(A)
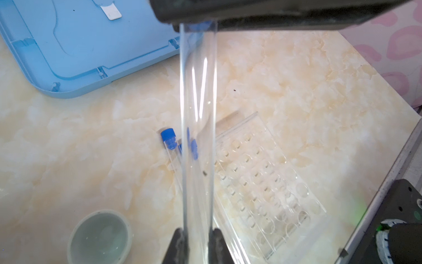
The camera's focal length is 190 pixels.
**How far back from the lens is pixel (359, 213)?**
263 millimetres

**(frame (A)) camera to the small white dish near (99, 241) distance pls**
156 millimetres

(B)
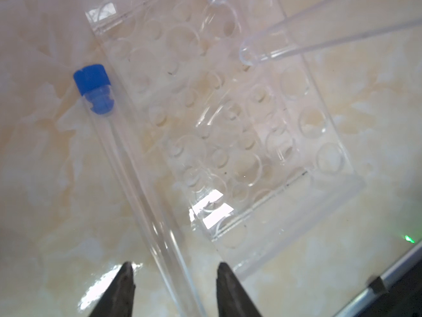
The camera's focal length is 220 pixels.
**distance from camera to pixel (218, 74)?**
125 millimetres

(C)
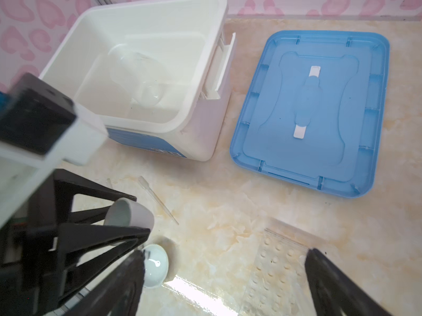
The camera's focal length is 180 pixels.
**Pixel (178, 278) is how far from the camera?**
318 millimetres

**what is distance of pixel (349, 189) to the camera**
273 millimetres

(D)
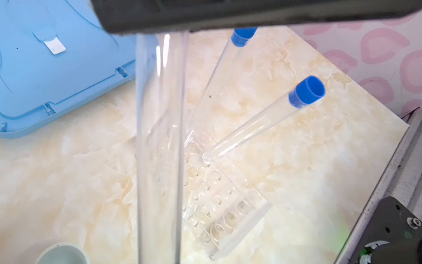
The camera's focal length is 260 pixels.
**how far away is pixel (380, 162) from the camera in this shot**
431 millimetres

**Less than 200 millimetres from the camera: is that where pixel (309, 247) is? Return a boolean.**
false

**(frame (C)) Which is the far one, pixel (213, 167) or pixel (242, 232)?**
pixel (213, 167)

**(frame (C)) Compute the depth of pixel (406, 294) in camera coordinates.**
217 millimetres

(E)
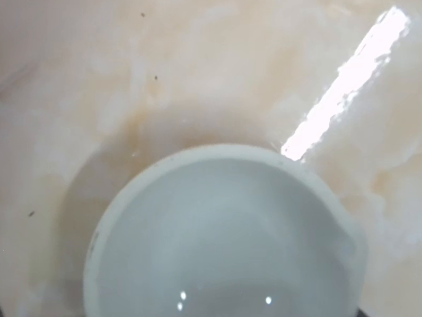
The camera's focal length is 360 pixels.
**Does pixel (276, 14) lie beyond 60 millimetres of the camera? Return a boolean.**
true

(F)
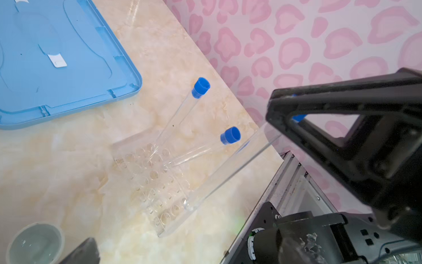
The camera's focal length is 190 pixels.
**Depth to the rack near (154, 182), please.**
300 millimetres

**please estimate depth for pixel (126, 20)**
450 millimetres

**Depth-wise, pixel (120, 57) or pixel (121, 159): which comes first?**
pixel (121, 159)

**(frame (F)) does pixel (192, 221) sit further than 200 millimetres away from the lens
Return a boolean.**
true

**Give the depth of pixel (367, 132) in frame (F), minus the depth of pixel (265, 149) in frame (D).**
-234 millimetres

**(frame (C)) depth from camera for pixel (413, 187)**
250 millimetres

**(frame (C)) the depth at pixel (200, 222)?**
339 millimetres

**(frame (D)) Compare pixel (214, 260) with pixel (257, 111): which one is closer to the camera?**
pixel (214, 260)

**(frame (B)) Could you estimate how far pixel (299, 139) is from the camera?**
146 millimetres

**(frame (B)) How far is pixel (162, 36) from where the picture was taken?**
114 millimetres

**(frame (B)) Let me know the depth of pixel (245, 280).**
143 millimetres

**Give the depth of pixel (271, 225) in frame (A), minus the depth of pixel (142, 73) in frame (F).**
-178 millimetres

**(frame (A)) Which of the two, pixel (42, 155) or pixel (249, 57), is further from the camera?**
pixel (249, 57)

